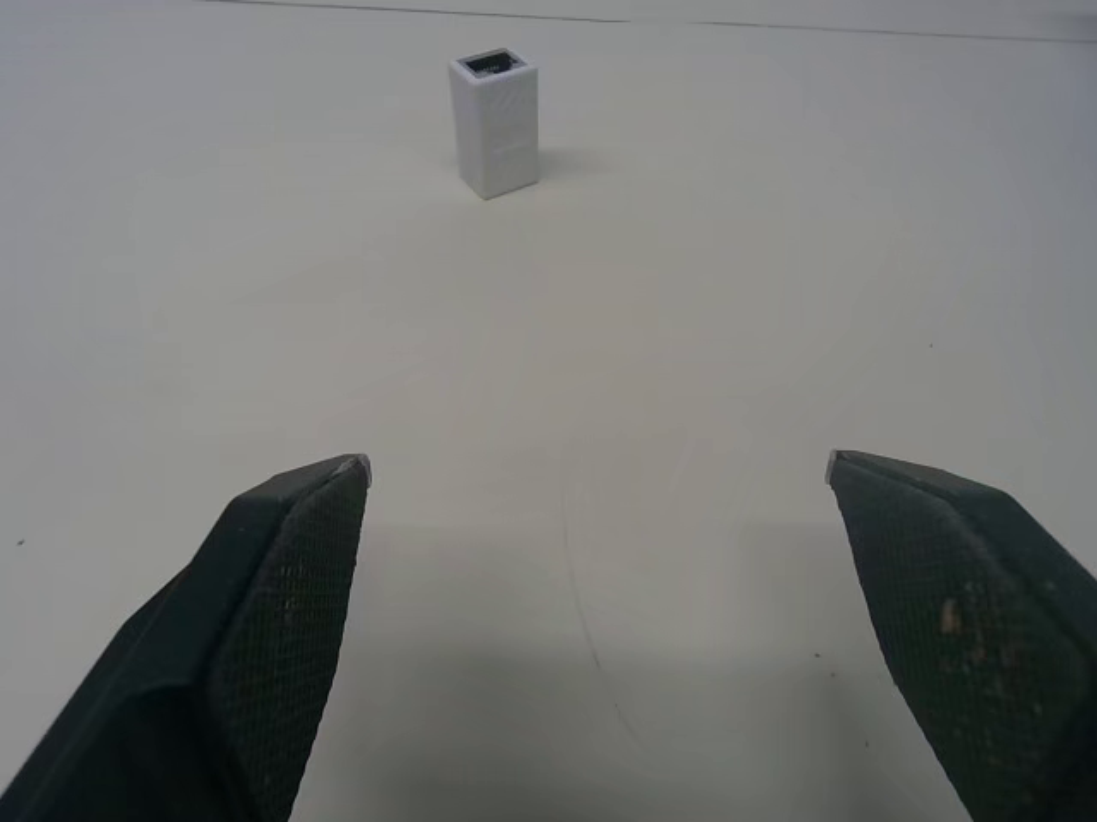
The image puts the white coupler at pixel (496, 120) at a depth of 19 cm.
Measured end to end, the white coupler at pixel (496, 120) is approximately 4 cm.
